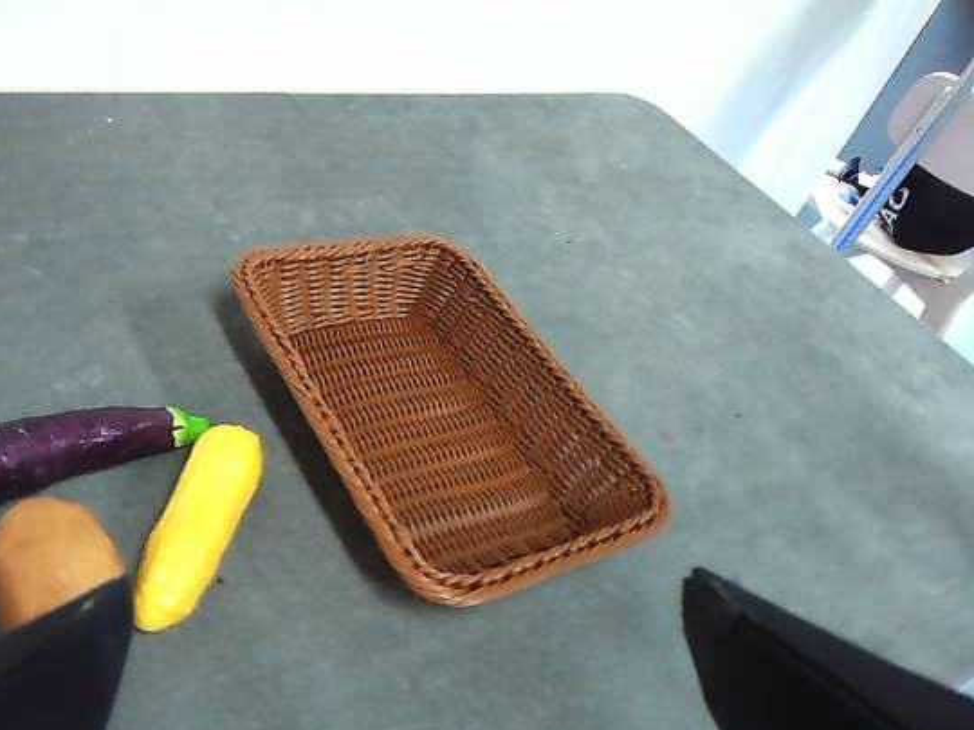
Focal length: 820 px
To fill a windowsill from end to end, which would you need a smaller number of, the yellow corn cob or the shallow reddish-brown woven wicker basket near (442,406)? the shallow reddish-brown woven wicker basket
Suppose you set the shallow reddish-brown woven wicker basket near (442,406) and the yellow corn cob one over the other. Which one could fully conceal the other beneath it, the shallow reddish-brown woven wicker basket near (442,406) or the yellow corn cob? the shallow reddish-brown woven wicker basket
